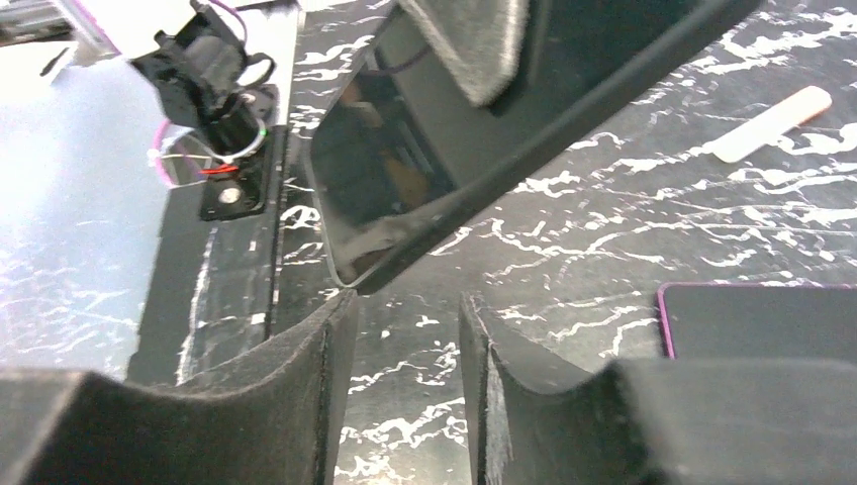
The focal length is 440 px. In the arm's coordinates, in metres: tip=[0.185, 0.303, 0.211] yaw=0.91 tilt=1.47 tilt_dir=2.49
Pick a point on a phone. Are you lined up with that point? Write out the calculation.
Phone: at (414, 157)
Spot straight below the gripper: (406, 298)
Offset right in the picture ~ 0.010 m
Offset up in the picture ~ 0.025 m
Picture right, in the arm's axes = (cos(yaw), sin(yaw)) = (cos(0.91), sin(0.91)) = (0.614, 0.790)
Picture up, in the arm's axes = (-sin(yaw), cos(yaw)) = (-0.790, 0.614)
Move = offset right * picture right + offset up * picture up = 0.010 * (0.614, 0.790) + 0.025 * (-0.790, 0.614) = (-0.014, 0.023) m
Goal = tip + move = (0.185, 0.303) + (-0.014, 0.023) = (0.171, 0.326) m
Length of the move = sqrt((-0.014)**2 + 0.023**2) = 0.027 m
Lined up (within 0.02 m)? 0.027 >= 0.02, so no
